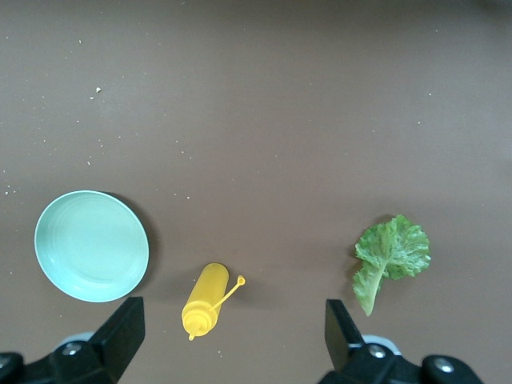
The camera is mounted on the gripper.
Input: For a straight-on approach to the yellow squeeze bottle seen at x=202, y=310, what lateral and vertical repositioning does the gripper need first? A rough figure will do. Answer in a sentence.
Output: The move is 2 inches to the left and 5 inches down.
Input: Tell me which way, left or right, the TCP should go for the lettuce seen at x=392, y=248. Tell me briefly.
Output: Looks like right.
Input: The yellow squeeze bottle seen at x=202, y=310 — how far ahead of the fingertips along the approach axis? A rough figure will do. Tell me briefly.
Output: About 9 inches.
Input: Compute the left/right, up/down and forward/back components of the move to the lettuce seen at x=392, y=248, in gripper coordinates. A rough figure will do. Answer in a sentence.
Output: Measured from the fingertips in the tool frame, the lettuce seen at x=392, y=248 lies 9 inches to the right, 3 inches down and 13 inches forward.
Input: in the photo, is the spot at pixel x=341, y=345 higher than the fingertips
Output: No.
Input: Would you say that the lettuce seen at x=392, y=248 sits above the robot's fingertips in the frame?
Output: Yes.
